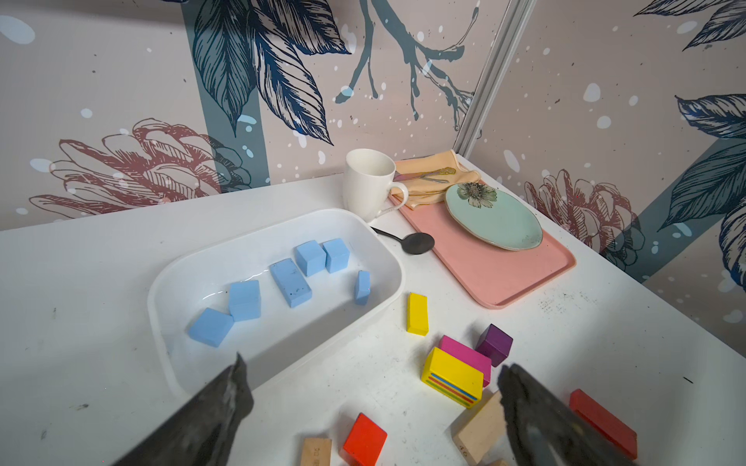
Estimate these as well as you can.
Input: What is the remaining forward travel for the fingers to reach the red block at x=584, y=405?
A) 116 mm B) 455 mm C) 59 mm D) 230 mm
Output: A
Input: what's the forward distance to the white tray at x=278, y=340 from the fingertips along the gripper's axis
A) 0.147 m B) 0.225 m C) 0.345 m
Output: A
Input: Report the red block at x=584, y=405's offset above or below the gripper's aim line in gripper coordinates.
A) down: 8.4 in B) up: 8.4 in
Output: A
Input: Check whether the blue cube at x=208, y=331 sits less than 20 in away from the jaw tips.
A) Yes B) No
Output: A
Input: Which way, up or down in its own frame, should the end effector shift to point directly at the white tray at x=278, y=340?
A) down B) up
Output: A
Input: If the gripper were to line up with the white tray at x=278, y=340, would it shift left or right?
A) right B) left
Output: B
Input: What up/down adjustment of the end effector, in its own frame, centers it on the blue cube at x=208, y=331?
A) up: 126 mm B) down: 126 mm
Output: B
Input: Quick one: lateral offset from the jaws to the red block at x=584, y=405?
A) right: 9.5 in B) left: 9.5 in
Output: A
